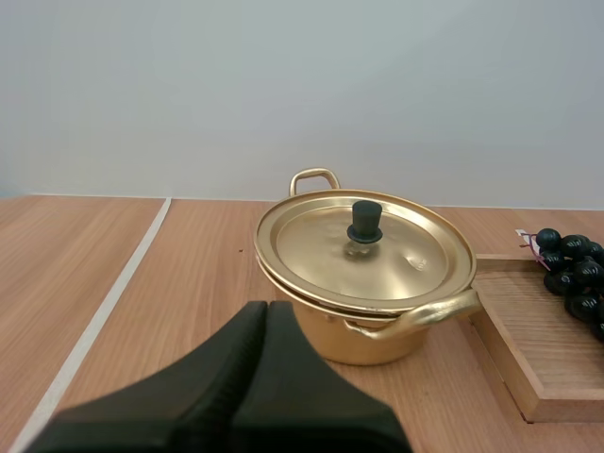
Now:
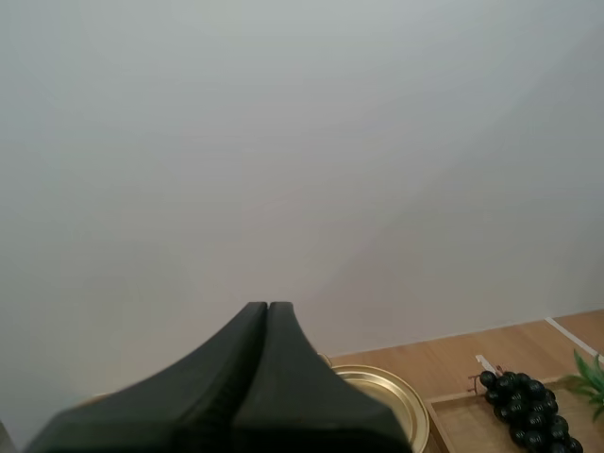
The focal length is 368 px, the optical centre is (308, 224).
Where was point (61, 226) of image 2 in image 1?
out of view
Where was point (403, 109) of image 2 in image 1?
out of view
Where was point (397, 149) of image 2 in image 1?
out of view
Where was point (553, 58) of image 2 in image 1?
out of view
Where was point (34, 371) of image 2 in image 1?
out of view
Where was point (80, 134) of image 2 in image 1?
out of view
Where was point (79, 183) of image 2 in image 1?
out of view
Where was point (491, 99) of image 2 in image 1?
out of view
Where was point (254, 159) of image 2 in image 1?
out of view
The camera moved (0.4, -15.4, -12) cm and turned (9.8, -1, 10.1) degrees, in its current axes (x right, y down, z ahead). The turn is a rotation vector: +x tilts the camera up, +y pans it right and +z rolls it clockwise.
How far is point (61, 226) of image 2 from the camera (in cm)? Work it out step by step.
Same point in image 1: out of view, so can't triangulate
Depth by eye ≈ 49.5 cm
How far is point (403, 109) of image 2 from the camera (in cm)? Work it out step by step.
Same point in image 1: out of view, so can't triangulate
Depth by eye ≈ 49.3 cm
